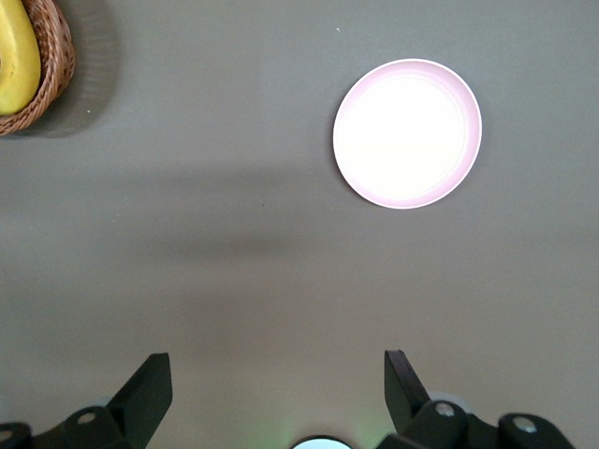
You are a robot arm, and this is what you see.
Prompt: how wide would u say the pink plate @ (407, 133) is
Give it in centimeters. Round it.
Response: 20 cm

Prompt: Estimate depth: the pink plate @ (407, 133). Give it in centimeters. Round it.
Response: 50 cm

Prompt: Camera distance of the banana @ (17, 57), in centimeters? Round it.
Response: 46 cm

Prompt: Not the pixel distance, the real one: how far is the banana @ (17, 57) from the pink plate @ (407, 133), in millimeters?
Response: 516 mm

